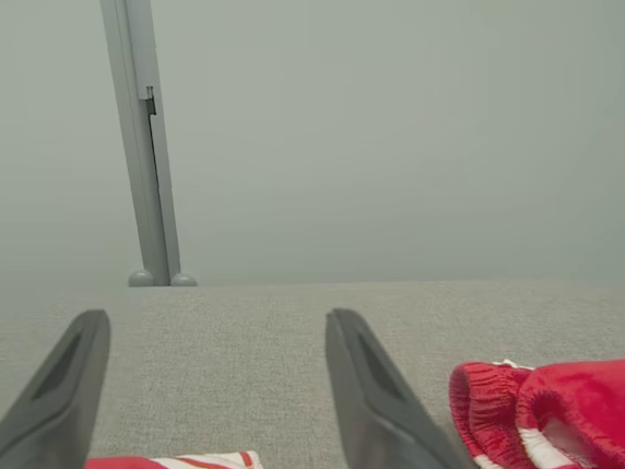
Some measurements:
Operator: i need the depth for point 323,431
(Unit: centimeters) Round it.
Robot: About 29 cm.
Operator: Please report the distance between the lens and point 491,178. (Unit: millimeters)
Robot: It's 734 mm away.
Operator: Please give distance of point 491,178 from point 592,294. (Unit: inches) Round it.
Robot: About 11 in.
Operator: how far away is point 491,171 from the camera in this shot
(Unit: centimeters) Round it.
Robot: 73 cm, roughly.
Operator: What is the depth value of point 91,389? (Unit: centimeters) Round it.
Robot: Its depth is about 9 cm.
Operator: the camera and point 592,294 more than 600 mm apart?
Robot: no
